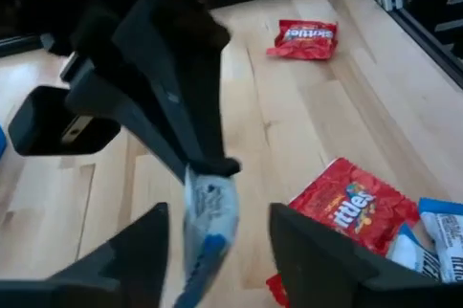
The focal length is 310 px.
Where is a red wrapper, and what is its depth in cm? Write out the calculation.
Location: (305, 40)
Edge pixels: (275, 38), (336, 41)
Size in the image = sqrt((336 - 275)^2 + (41 - 38)^2) = 61 px
Actual size: about 7.0 cm
Distance from the camera = focal length * actual size / size in the image = 310 * 7.0 / 61 = 35.6 cm
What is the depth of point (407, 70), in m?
0.316
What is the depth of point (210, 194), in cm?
11.3
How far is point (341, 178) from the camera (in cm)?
24.7
